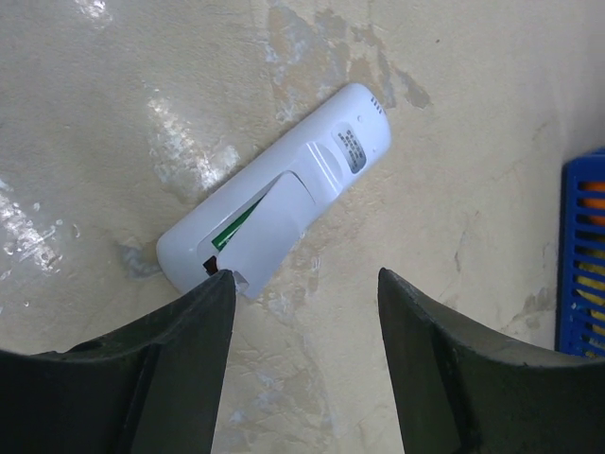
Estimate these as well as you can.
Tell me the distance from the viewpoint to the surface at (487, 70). Approximately 10.2 inches.
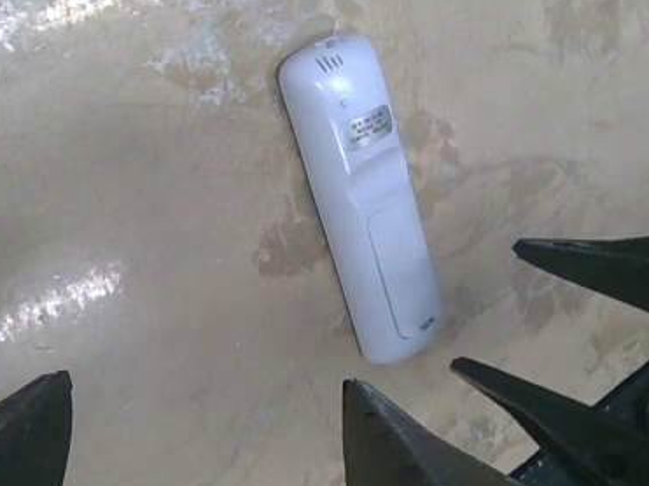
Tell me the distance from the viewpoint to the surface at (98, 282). Approximately 9.1 inches.
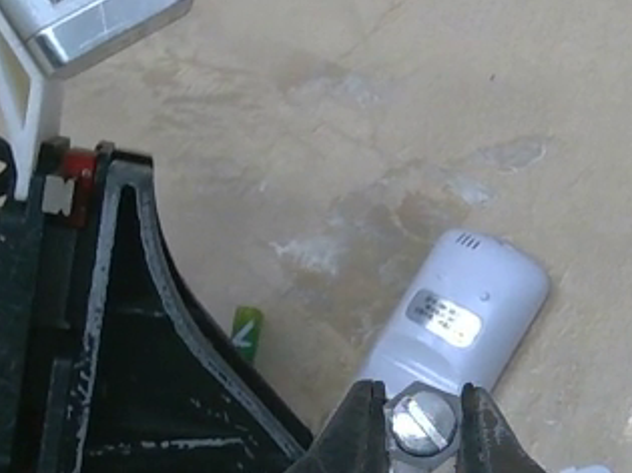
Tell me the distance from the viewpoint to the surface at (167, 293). Approximately 8.6 inches.
